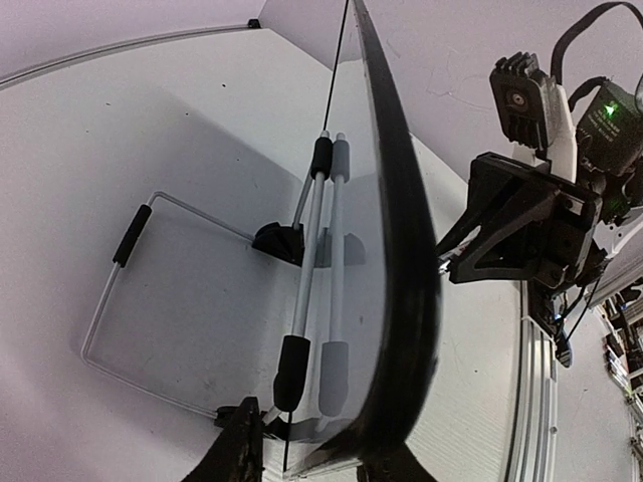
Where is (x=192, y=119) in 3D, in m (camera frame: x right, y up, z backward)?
(-0.139, 0.132, -0.364)

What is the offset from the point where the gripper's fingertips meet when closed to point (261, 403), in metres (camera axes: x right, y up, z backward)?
(-0.037, -0.068, -0.129)

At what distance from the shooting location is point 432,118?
652 millimetres

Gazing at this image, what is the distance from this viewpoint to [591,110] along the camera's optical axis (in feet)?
0.632

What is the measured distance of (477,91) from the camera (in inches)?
22.71

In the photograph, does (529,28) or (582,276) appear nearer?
(582,276)

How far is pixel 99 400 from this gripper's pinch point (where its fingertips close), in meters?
0.162

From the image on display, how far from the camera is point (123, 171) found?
10.93 inches

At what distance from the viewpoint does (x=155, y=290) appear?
0.765 ft

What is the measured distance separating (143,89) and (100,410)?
0.352 m

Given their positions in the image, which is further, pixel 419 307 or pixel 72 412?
pixel 72 412

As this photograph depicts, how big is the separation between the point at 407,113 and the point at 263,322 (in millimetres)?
574

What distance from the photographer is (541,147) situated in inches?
6.66

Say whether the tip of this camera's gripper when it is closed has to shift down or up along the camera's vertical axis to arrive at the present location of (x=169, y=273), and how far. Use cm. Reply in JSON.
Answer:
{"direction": "up", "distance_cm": 2.2}

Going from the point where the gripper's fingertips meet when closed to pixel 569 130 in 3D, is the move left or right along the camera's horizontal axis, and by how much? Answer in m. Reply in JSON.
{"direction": "right", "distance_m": 0.159}

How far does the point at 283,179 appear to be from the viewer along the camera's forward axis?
1.235 feet

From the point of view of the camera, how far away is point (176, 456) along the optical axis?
17.2cm

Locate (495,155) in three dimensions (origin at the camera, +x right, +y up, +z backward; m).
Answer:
(0.133, 0.058, -0.221)

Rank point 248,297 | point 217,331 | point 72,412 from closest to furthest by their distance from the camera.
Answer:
point 72,412 < point 217,331 < point 248,297

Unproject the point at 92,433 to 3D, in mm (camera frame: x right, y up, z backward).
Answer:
(-134, -121, -154)

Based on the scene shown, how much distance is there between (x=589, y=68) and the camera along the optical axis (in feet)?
1.454

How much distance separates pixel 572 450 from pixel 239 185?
0.579m

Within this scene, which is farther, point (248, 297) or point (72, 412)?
point (248, 297)

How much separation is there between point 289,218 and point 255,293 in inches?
3.88

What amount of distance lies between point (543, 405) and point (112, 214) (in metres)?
0.546

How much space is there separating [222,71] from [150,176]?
0.256 meters

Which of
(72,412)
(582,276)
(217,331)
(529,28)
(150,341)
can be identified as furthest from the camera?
(529,28)
